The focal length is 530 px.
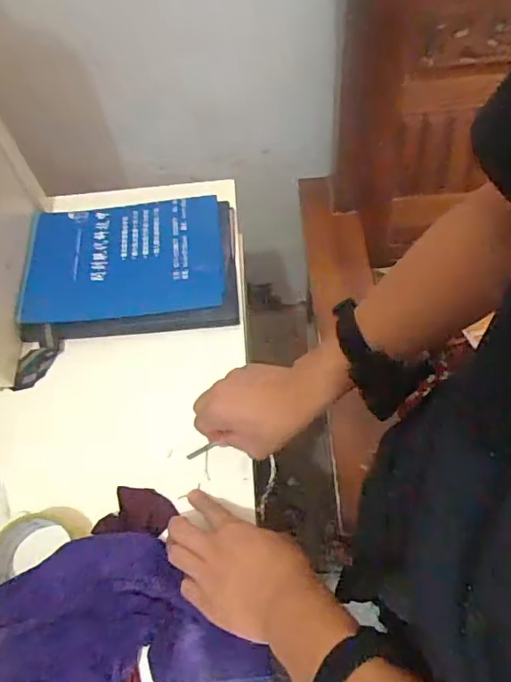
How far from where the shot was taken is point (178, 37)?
0.785 m

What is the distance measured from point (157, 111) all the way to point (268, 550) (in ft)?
2.543

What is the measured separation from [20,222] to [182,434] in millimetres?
330

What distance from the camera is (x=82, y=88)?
2.765ft

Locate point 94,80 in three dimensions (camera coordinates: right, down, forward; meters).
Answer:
(-0.253, -0.410, 0.835)

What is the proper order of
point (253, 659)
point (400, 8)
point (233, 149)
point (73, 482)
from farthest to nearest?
point (233, 149), point (400, 8), point (73, 482), point (253, 659)

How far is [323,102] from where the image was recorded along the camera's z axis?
98.0 centimetres

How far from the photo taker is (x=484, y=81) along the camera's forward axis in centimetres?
80.6

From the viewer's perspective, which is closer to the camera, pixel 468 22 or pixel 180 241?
pixel 180 241

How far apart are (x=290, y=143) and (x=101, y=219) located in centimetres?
52.0

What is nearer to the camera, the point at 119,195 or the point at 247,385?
the point at 247,385

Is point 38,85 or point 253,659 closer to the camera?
point 253,659

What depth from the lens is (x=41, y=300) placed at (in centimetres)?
60.0

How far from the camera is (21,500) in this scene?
52.2cm

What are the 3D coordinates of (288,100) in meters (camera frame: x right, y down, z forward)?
(0.060, -0.431, 0.947)

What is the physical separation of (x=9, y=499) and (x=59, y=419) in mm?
91

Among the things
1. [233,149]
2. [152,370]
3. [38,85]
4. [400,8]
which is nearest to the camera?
[152,370]

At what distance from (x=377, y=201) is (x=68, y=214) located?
54.0 cm

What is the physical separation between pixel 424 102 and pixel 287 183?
35.4 centimetres

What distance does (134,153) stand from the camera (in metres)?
0.982

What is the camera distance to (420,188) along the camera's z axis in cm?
92.9

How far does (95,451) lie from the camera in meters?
0.545

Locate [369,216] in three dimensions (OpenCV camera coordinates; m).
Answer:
(0.207, -0.225, 0.959)
